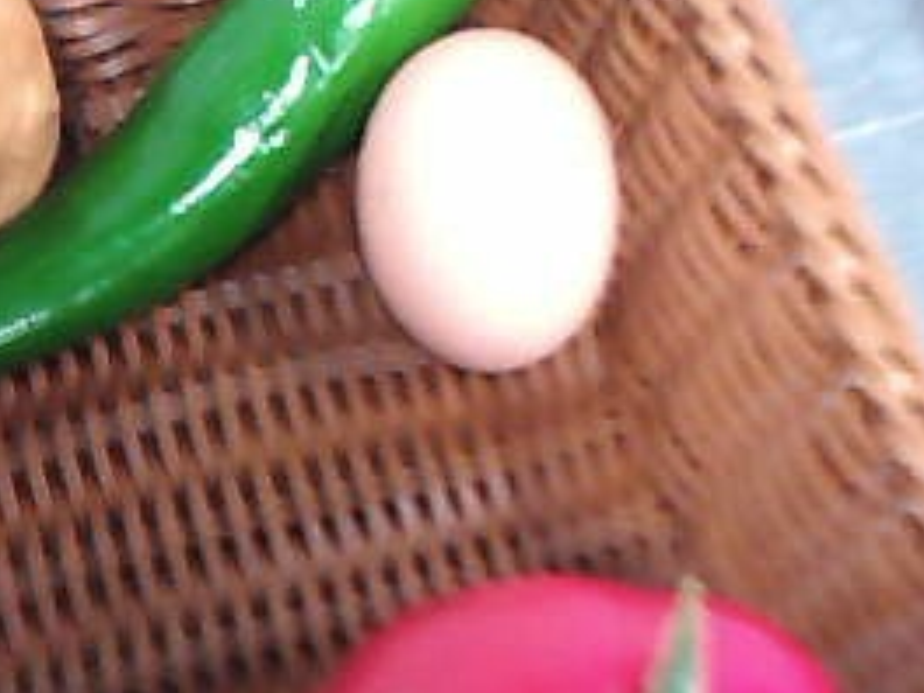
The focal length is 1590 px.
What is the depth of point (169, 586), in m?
0.263
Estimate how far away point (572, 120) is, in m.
0.257
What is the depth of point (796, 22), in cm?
33.3
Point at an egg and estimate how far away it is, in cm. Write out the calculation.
Location: (488, 155)
Opposite edges: (488, 29), (488, 369)
Apparent size = 369 - 29 = 340 px
Actual size ≈ 5.5 cm
Distance = focal length * actual size / apparent size = 1590 * 5.5 / 340 = 25.7 cm
